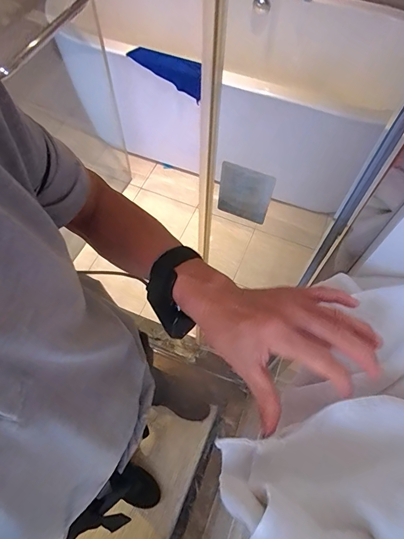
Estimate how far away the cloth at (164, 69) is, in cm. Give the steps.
Opposite edges: (128, 51), (200, 99)
Actual span ≈ 28.8 cm
Span in the image = sqrt((200 - 128)^2 + (99 - 51)^2) = 87 px
Focal length ≈ 370 px
Depth = focal length * actual span / span in the image = 370 * 28.8 / 87 = 122.5 cm
